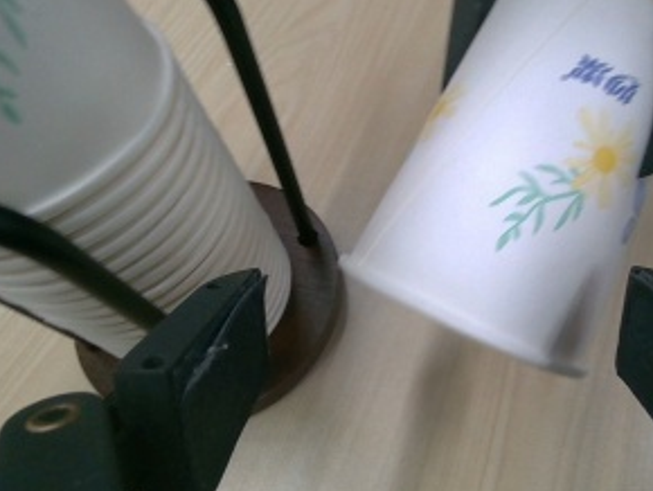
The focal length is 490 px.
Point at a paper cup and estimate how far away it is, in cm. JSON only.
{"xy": [489, 246], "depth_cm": 9.7}
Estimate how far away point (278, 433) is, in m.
0.179
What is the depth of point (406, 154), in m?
0.240
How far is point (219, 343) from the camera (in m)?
0.077
